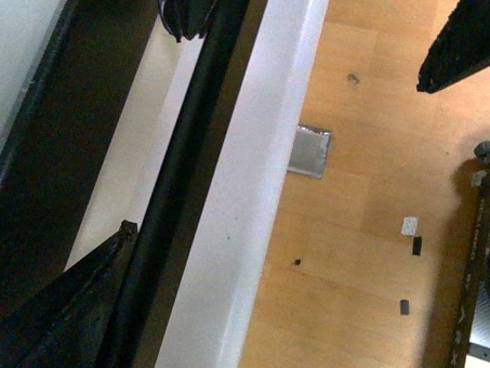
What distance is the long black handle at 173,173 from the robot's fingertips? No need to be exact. approx. 3 centimetres
